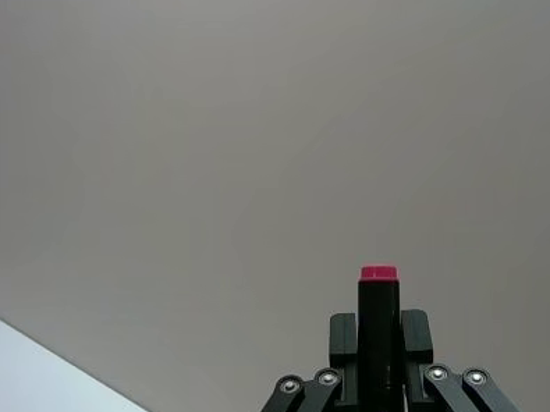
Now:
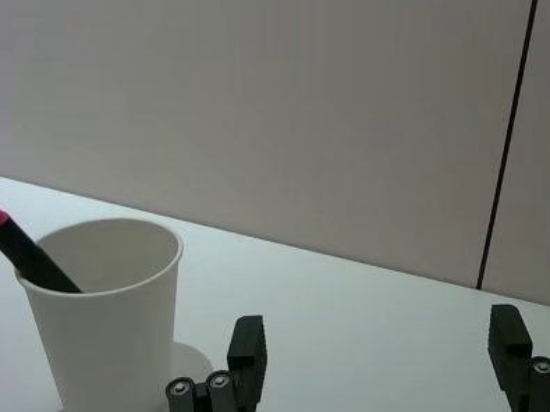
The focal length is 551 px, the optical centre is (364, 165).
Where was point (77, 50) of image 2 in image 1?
[226, 280]
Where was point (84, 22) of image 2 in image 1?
[240, 253]
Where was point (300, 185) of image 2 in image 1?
out of view
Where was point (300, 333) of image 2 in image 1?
out of view
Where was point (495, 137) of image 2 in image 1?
out of view
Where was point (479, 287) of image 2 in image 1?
out of view
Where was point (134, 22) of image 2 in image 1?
[292, 264]
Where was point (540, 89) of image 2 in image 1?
out of view
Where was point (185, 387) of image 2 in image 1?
on the gripper
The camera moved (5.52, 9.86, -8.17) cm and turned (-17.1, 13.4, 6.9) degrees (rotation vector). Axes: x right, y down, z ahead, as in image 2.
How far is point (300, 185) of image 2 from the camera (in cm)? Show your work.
Match in image 1: out of view, so can't triangulate
Estimated depth ≈ 53.8 cm
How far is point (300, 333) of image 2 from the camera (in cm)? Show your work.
Match in image 1: out of view, so can't triangulate
Estimated depth ≈ 43.5 cm
